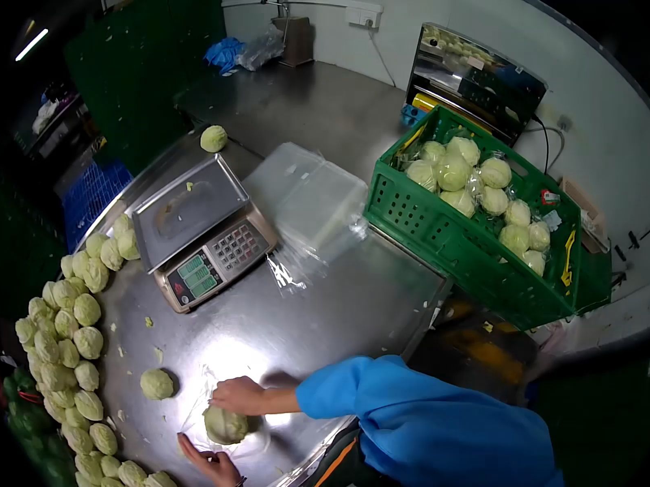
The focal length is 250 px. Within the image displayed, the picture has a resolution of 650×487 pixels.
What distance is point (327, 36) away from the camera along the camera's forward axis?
1084 mm

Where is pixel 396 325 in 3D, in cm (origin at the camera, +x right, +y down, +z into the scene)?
(17.3, 20.2, 57.2)

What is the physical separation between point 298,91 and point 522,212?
1.371 meters

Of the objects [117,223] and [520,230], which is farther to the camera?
[117,223]

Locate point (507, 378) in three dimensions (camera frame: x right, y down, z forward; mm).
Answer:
(1229, 943, 1181)

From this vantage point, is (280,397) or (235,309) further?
(235,309)

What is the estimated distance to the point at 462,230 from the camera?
1.581 ft

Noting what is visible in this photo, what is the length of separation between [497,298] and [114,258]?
3.782 ft

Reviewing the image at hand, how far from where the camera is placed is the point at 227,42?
125.7 cm

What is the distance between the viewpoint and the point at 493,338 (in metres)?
1.275

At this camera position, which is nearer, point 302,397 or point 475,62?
point 302,397

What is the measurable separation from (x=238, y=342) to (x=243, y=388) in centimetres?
20.6

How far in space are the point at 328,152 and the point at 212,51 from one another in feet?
3.845

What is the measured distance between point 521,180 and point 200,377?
112.5cm

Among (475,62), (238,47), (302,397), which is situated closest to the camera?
(302,397)

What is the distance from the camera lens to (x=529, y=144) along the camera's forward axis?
68.1cm

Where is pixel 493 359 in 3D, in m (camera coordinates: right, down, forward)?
(1.074, 0.762, 1.223)

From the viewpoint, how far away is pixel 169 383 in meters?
0.467

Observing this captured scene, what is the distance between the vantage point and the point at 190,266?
0.569m

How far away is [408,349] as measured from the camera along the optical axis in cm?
52.0

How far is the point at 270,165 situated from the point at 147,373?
28.23 inches

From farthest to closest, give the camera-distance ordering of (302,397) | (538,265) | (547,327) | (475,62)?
(547,327) → (475,62) → (538,265) → (302,397)

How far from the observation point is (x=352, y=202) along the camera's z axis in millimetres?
716
